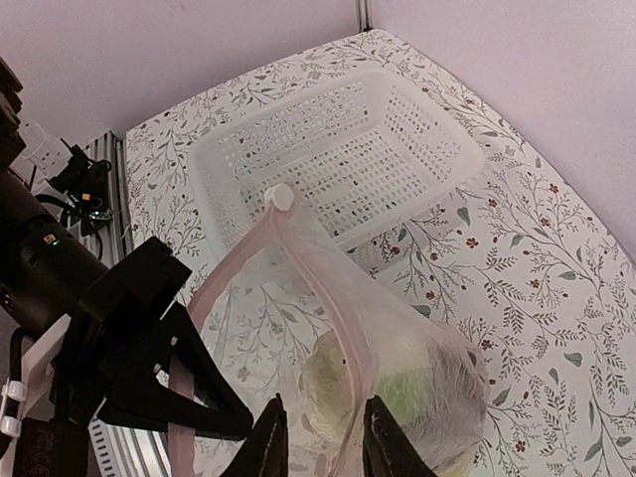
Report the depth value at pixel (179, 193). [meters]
0.562 meters

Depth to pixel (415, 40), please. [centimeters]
67.7 centimeters

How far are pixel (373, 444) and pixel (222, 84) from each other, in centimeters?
80.6 centimeters

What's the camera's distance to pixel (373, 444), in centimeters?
7.4 centimeters

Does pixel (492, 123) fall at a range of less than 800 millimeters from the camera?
yes

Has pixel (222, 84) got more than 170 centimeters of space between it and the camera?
no

